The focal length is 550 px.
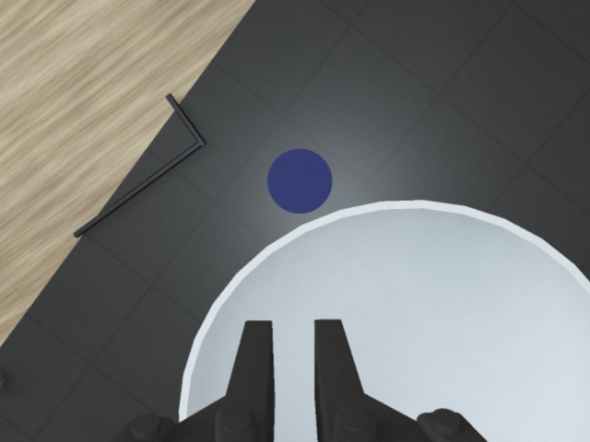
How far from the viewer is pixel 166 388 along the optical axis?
0.962ft

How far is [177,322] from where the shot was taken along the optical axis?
289 millimetres

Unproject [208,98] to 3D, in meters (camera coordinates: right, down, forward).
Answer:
(-0.043, -0.061, 0.277)

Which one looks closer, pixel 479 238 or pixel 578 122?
pixel 479 238

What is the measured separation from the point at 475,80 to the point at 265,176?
11.2 centimetres

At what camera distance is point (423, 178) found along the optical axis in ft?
0.908

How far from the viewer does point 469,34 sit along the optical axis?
0.882 feet

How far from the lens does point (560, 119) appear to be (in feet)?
0.891

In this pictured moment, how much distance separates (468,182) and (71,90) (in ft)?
0.673

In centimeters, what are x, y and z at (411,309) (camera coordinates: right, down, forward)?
(5.9, 4.5, 28.0)

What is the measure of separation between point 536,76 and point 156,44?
18.7 centimetres

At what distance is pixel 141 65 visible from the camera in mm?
277

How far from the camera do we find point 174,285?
287 millimetres

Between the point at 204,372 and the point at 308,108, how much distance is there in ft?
0.442

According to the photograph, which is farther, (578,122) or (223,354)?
(578,122)

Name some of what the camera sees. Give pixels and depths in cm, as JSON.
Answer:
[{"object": "cap", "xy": [300, 180], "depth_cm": 25.0}, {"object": "bowl", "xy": [430, 325], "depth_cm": 28.0}, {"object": "hex key", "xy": [156, 175], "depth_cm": 27.8}]

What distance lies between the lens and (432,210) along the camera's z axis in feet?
0.687
